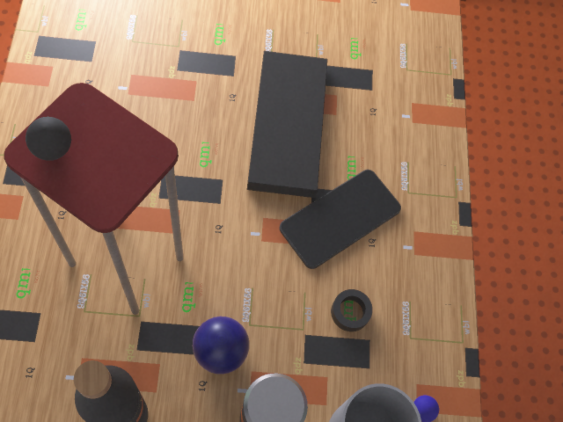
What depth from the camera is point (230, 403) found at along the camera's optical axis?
2.771 ft

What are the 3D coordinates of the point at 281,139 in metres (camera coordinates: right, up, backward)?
(0.001, 0.097, -0.967)

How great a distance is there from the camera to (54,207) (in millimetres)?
925

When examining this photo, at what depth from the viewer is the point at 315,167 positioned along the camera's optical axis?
0.954 m

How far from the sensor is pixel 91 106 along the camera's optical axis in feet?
2.170

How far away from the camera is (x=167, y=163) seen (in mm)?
645

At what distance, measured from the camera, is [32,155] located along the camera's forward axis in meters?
0.637

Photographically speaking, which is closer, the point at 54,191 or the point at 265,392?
the point at 54,191

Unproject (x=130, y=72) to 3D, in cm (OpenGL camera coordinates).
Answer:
(-21.4, 19.7, -101.6)

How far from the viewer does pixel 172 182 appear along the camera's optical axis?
2.305 feet

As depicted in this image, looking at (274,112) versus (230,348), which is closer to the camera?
(230,348)

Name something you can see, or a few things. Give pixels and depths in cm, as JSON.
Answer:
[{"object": "ball", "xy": [221, 345], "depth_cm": 80.5}, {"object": "box", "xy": [288, 125], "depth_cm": 97.6}]

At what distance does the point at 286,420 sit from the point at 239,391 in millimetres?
139

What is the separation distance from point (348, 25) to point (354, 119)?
0.165 metres

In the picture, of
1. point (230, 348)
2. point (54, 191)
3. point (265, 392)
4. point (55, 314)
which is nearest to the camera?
point (54, 191)

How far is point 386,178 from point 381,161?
2.6cm

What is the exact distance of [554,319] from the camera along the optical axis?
5.696 feet

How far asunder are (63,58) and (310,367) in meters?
0.553
